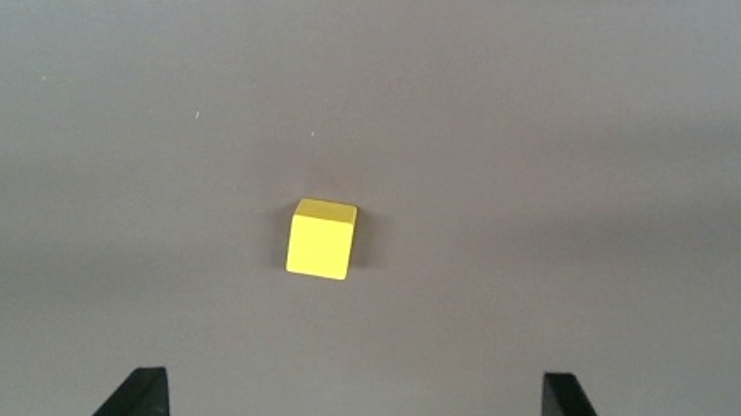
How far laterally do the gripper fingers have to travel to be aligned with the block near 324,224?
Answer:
Left 0.048 metres.
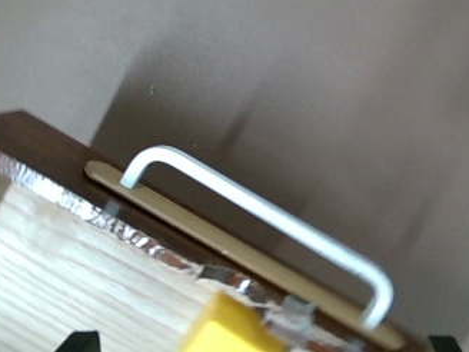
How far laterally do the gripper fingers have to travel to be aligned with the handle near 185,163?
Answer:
Left 0.053 metres.
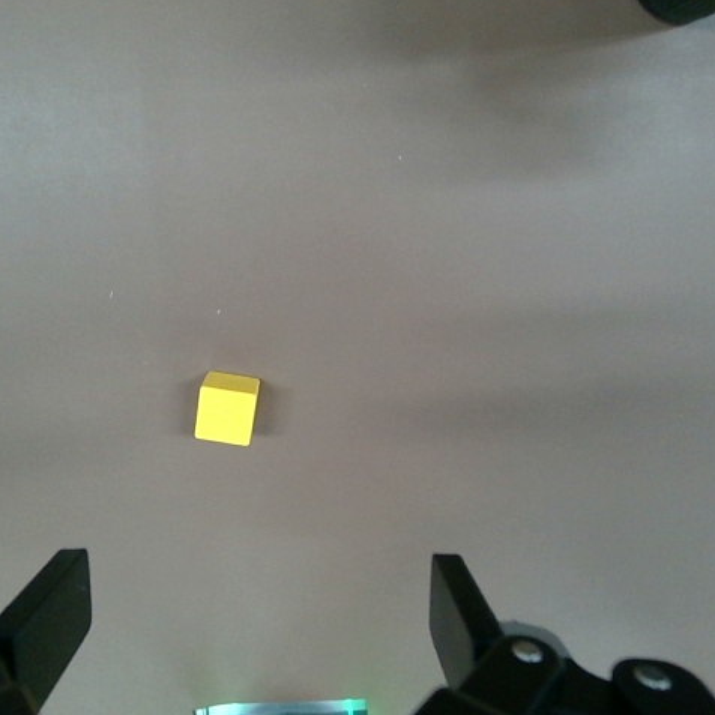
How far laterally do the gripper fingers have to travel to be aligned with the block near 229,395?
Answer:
Left 0.050 metres.
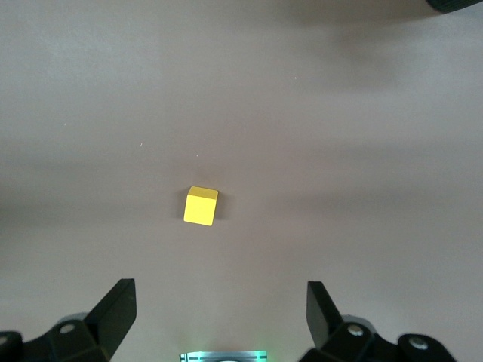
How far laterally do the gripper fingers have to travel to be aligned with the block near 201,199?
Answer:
Left 0.054 metres.
